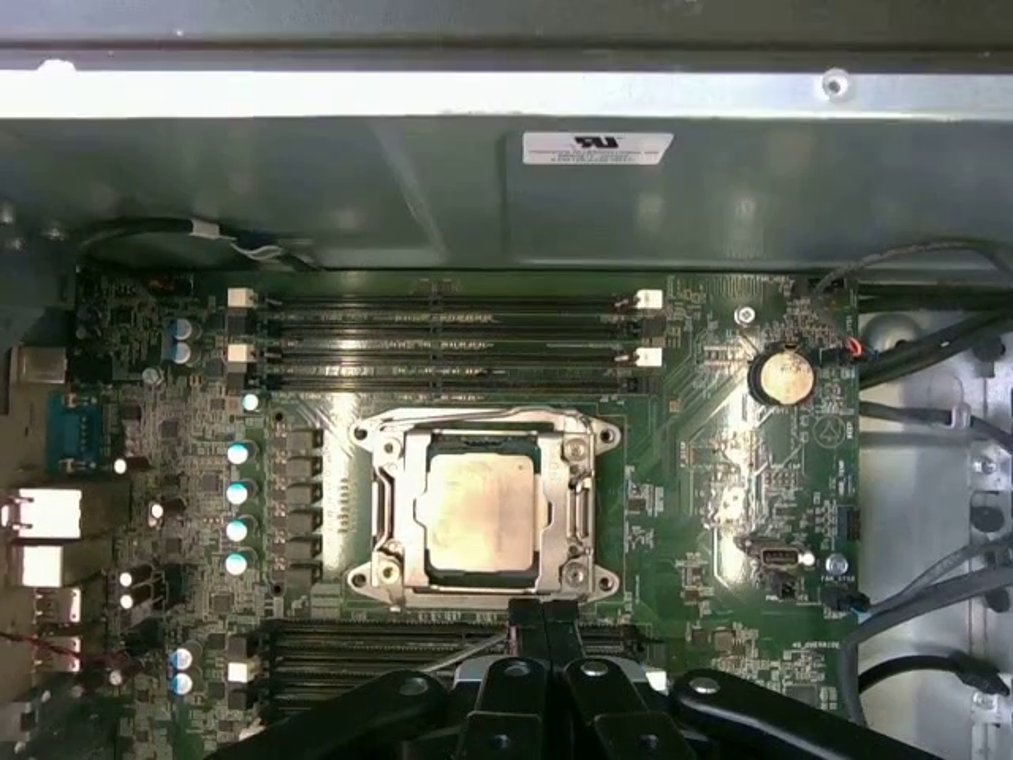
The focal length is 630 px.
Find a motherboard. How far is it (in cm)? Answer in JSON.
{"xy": [364, 458], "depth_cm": 24.0}
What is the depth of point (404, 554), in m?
0.234
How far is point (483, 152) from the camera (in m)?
0.135
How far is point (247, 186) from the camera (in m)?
0.165
